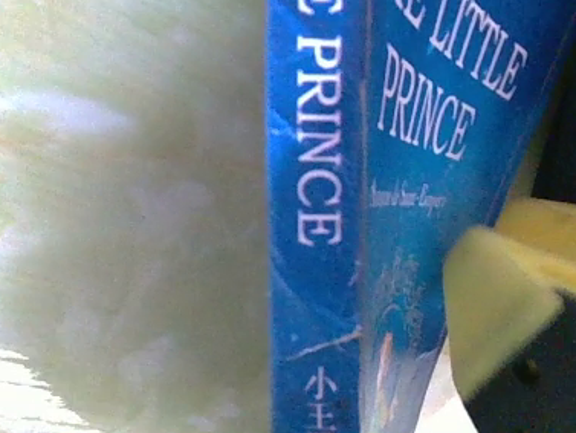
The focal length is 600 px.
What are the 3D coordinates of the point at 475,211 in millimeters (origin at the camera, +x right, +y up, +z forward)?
(54, 1, 169)

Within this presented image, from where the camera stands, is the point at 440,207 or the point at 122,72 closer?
the point at 122,72

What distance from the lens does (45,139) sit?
0.376ft

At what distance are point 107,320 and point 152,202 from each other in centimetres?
2.9

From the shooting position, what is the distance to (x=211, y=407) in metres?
0.16

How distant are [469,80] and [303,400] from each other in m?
0.10

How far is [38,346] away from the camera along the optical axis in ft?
0.42

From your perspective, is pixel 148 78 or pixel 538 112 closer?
pixel 148 78

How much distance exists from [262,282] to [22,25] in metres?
0.08

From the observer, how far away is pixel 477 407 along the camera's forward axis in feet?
0.46

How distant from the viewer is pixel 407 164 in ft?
0.41

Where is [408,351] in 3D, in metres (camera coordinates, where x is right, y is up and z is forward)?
(0.034, -0.037, 0.165)

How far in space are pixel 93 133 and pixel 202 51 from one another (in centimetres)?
2.8

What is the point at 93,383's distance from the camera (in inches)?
5.45

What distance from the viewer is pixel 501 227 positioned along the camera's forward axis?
0.18m

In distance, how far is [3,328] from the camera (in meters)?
0.12

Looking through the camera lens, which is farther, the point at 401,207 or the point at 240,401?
the point at 240,401

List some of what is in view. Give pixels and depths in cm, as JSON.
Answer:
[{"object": "book", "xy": [313, 260], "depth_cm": 5.6}]
